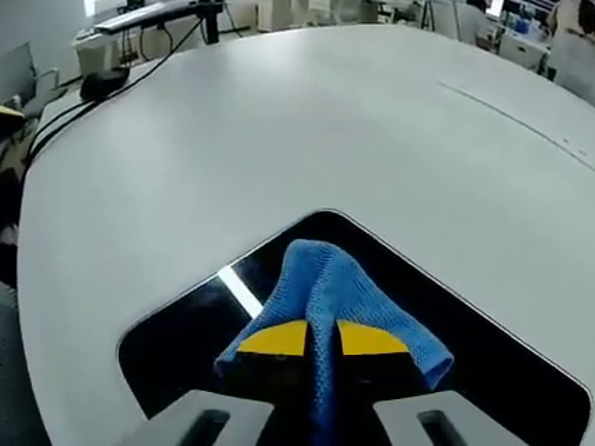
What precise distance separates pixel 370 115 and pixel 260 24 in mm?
4783

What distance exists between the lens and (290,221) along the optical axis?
0.187 metres

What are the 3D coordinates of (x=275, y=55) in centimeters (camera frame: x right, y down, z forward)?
(-4.2, -30.1, 46.2)

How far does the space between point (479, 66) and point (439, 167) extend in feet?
1.760

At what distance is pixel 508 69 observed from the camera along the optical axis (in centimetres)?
56.5

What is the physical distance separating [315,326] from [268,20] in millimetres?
4748

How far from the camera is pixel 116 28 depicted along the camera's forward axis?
0.411 m

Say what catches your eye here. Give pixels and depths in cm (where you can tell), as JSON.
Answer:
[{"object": "dark rectangular mirror", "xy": [192, 319]}, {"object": "blue cleaning cloth", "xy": [325, 278], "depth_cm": 12.9}, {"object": "white table", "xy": [401, 149], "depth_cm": 24.7}]

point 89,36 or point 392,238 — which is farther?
point 89,36

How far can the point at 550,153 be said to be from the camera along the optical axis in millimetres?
259

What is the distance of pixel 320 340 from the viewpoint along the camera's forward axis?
10.3 cm

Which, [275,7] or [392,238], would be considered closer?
[392,238]

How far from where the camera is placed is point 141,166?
23.1 centimetres

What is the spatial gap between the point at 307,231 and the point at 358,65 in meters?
0.379

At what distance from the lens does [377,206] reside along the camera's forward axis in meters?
0.197

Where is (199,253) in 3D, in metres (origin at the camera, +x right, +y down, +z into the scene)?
(-0.059, 0.019, 0.169)

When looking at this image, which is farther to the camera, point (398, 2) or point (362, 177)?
point (398, 2)

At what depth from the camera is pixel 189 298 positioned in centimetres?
14.3
